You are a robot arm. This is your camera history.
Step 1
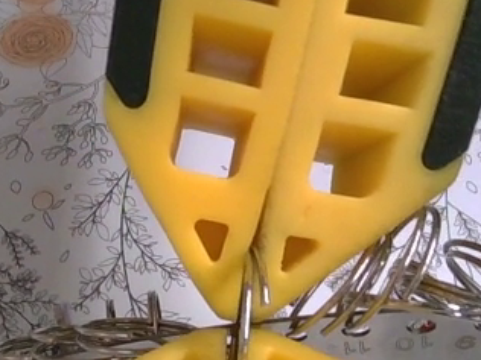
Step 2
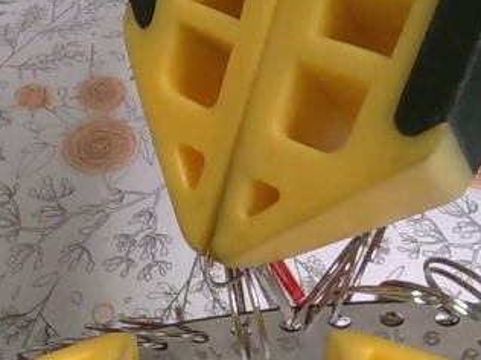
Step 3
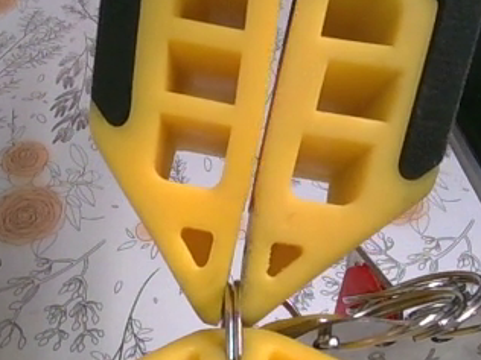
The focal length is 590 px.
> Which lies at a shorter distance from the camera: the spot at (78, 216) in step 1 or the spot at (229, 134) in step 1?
The spot at (229, 134) in step 1 is closer.
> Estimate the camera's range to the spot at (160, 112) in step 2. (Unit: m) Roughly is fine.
The camera is 0.09 m from the spot at (160, 112) in step 2.
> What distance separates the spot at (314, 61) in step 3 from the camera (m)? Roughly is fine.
Somewhere near 0.09 m.
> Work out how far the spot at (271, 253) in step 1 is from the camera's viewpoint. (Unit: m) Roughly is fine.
Estimated at 0.09 m.
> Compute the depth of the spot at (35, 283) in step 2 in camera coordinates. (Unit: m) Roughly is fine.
0.26 m or so.
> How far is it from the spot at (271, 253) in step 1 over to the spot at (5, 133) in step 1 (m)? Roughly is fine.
Roughly 0.21 m in a straight line.
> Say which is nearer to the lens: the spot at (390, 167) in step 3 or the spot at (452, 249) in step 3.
The spot at (390, 167) in step 3 is nearer the lens.
